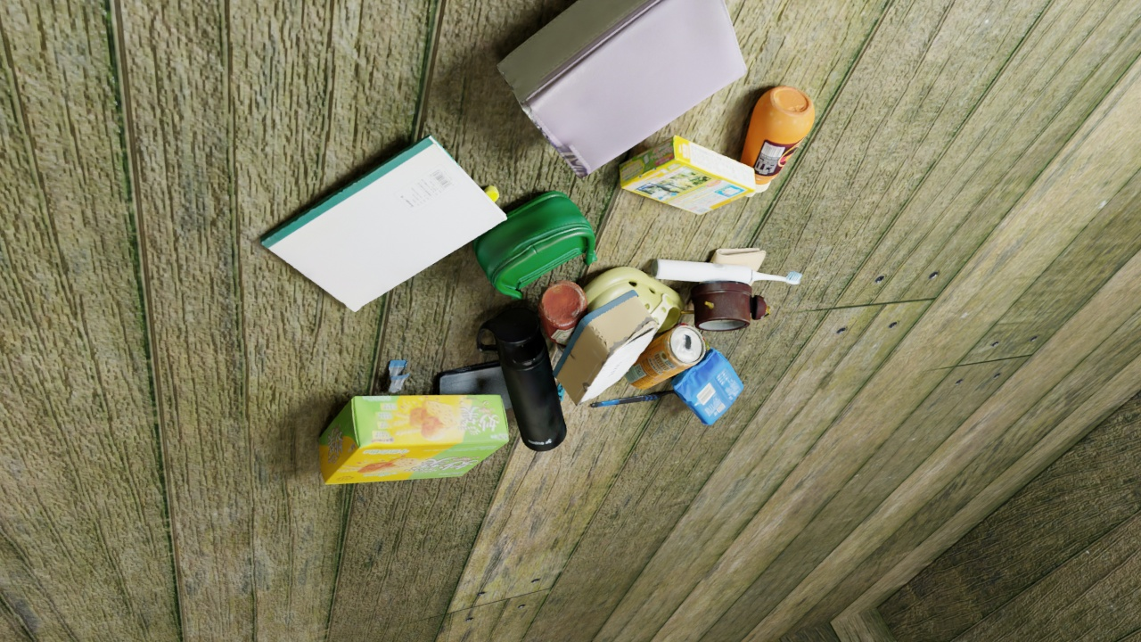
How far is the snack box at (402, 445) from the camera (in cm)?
109.1
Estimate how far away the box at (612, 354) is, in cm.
99.3
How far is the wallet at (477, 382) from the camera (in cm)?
114.3
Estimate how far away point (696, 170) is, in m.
0.918
